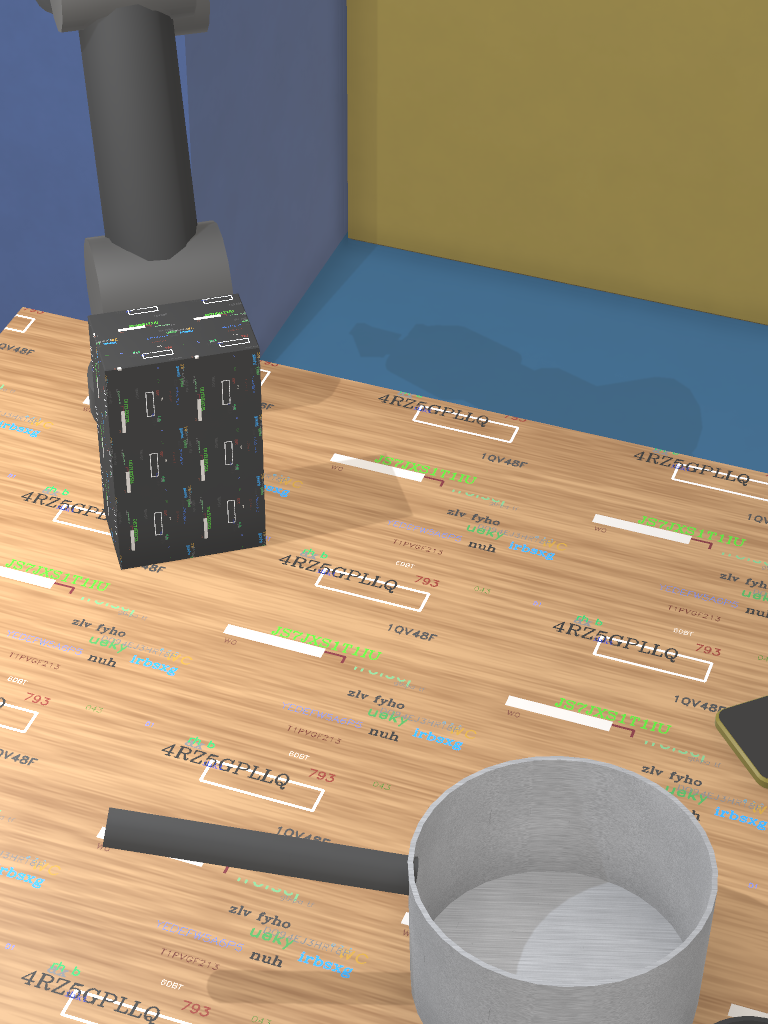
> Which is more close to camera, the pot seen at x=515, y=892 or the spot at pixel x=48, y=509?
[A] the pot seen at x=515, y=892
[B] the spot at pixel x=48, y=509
A
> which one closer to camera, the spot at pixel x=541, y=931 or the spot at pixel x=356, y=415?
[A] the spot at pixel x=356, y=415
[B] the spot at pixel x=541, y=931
B
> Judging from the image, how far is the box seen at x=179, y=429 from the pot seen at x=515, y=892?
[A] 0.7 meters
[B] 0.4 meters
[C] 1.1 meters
B
